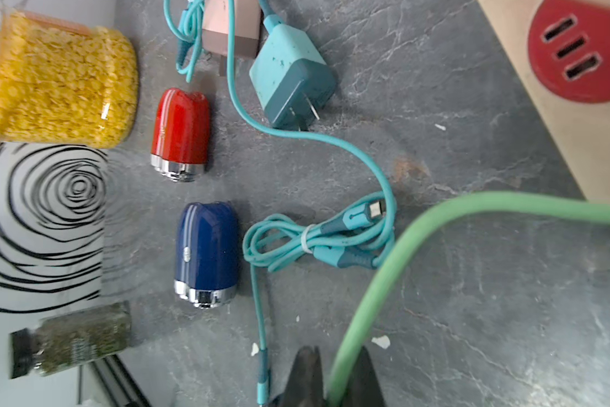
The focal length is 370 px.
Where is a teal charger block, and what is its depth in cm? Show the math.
Location: (293, 78)
Endpoints: (264, 43), (315, 118)
Span in the image = √((315 - 264)² + (118 - 43)²) = 91 px
Physical span ≈ 5.1 cm
Distance from the camera = focal length · physical span / span in the image = 370 · 5.1 / 91 = 20.7 cm
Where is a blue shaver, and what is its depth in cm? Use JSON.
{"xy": [208, 227], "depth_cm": 26.5}
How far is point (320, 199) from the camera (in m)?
0.222
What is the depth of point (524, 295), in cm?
14.3
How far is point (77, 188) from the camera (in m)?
0.550
